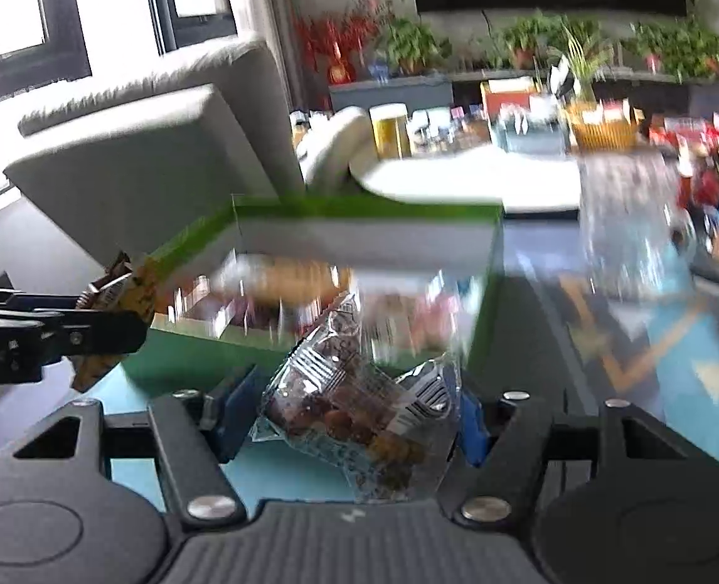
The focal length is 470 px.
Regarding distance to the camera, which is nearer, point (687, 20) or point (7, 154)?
point (7, 154)

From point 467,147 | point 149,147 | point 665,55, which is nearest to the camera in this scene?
point 149,147

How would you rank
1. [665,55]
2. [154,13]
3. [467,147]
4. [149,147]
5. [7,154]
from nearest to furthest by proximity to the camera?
[149,147] < [7,154] < [467,147] < [154,13] < [665,55]

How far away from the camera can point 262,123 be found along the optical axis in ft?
2.401

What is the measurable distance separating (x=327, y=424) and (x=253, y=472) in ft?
0.531

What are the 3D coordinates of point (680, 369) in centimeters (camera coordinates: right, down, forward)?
(21.6, 5.6, 25.8)

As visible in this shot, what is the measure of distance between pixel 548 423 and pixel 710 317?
1.024ft

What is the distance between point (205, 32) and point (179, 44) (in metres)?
0.240

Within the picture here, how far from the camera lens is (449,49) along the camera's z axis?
2237mm

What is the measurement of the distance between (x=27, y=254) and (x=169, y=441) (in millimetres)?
1362

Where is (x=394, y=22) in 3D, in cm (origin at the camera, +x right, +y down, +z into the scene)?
(19.5, -144.5, 220.9)

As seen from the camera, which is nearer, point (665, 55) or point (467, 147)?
point (467, 147)

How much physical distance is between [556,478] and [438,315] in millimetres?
141

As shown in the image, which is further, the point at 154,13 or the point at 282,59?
the point at 282,59

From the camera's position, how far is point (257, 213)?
18.02 inches

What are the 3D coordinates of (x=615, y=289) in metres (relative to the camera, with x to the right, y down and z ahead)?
(0.205, 0.001, 0.335)

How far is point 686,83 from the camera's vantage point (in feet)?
5.926

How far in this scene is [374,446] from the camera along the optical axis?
121 millimetres

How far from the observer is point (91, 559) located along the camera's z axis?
0.042m

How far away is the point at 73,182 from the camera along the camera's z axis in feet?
2.422

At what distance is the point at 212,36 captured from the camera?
200.4cm

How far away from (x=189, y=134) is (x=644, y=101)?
7.743ft

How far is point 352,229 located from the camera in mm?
430
